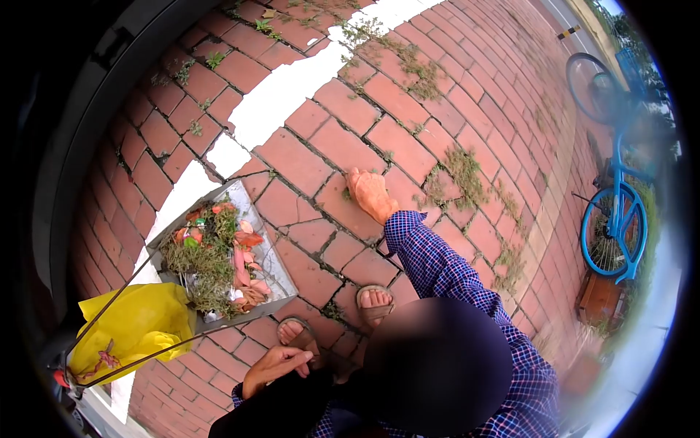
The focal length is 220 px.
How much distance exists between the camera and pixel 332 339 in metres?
0.600

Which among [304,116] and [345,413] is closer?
[345,413]

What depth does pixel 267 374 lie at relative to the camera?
0.350 m

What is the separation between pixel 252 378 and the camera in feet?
1.114

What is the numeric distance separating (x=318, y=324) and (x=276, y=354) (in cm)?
20.7

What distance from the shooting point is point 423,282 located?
15.78 inches

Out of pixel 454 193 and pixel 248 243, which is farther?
pixel 454 193

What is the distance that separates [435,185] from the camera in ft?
2.086

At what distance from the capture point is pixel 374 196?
0.497m

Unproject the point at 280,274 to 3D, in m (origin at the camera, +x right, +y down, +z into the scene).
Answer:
(-0.170, 0.161, 0.556)

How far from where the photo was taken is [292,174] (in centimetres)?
57.6

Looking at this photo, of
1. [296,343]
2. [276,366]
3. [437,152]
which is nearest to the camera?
[276,366]

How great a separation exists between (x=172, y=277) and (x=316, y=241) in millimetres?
432

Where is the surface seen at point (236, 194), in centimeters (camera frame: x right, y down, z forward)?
(-28.5, -5.0, 53.6)

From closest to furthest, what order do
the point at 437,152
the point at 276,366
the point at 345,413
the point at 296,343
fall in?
1. the point at 345,413
2. the point at 276,366
3. the point at 296,343
4. the point at 437,152

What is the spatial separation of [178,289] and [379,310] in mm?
526

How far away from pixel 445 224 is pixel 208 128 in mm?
773

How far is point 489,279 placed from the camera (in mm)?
684

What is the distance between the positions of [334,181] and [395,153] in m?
0.192

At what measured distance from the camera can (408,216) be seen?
1.481 feet

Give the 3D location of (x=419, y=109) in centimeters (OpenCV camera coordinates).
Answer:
(23.2, -32.4, 62.0)

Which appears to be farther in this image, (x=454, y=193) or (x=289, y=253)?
(x=454, y=193)

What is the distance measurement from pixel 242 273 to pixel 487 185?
31.85 inches
